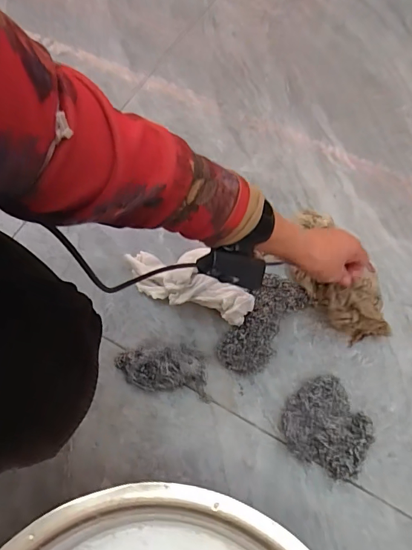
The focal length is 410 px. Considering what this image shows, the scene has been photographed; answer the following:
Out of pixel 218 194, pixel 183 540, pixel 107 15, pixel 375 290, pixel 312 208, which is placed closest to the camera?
pixel 218 194

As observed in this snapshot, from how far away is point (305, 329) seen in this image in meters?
0.62

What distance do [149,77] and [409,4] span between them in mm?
612

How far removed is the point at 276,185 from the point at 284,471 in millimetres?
440

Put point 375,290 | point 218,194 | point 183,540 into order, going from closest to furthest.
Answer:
point 218,194 → point 183,540 → point 375,290

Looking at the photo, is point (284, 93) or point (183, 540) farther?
point (284, 93)

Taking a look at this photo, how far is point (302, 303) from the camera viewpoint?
0.62 metres

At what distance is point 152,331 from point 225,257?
0.779ft

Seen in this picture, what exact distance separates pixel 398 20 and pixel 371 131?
1.075 ft

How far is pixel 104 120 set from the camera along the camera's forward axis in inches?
10.05

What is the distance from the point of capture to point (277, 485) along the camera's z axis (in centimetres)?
54.1

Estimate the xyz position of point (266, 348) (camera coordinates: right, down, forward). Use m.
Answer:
(0.082, 0.100, 0.588)

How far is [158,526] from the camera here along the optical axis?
454 millimetres

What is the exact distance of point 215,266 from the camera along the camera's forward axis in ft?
1.39

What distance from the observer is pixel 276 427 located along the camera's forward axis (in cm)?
56.8

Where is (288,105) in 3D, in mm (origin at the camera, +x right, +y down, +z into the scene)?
(159, -326, 783)

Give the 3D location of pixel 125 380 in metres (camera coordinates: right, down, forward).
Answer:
(-0.112, 0.144, 0.582)

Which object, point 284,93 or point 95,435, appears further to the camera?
point 284,93

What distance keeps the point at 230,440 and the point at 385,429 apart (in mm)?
203

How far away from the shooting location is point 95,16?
96.2 cm

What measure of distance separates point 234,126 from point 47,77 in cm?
62.2

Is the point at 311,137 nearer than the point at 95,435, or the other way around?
the point at 95,435

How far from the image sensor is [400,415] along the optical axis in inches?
22.91
